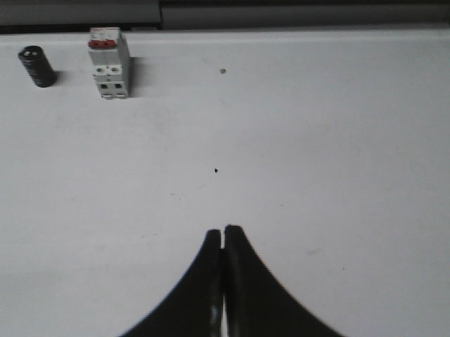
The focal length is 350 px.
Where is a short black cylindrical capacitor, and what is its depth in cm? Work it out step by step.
Position in the image: (31, 56)
Opposite edges: (28, 72), (47, 60)
Apparent size = √((47 - 28)² + (72 - 60)²) = 22 px
True size ≈ 2.8 cm
Depth = focal length × true size / apparent size = 350 × 2.8 / 22 = 44.5 cm
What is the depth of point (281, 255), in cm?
35.3
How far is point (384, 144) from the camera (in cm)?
43.9
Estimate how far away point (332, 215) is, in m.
0.381
